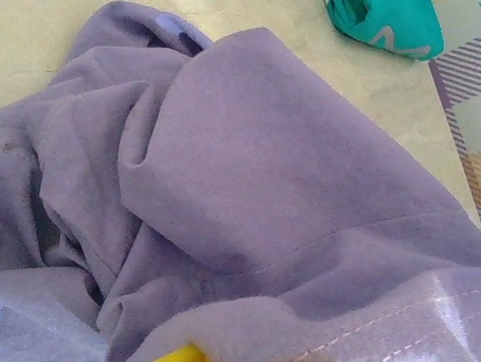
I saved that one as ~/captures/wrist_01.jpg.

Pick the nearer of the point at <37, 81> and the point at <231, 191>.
point at <231, 191>
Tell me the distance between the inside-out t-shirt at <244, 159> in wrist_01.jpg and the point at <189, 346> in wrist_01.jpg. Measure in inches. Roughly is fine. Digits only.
4
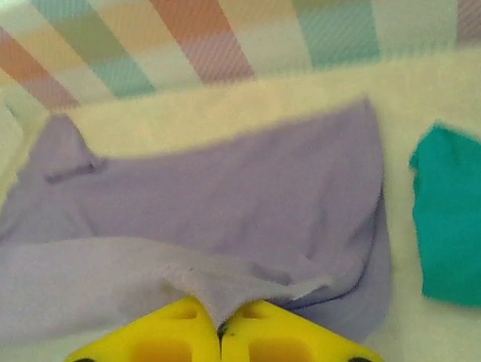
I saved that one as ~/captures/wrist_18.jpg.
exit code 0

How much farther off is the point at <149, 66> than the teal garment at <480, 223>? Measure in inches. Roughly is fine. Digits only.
11
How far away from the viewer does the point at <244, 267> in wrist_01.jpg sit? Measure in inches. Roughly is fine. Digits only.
7
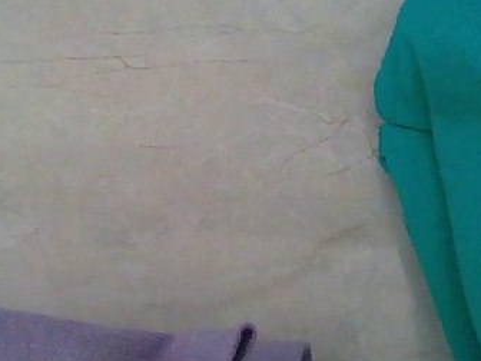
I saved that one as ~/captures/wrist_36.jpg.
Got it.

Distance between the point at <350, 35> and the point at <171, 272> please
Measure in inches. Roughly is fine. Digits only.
4
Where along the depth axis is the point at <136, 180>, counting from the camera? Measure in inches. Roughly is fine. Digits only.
7
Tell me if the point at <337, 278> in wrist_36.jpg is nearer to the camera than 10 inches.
yep
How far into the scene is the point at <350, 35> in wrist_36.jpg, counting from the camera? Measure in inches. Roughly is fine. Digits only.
7
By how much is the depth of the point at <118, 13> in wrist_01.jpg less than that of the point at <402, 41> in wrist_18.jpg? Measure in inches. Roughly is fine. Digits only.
9
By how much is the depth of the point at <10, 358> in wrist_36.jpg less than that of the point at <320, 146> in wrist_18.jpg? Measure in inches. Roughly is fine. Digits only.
13
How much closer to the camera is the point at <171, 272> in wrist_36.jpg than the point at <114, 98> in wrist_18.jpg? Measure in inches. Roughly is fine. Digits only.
21
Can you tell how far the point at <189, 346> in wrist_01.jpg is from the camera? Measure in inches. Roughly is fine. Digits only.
3
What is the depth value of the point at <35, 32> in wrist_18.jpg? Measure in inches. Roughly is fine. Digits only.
23
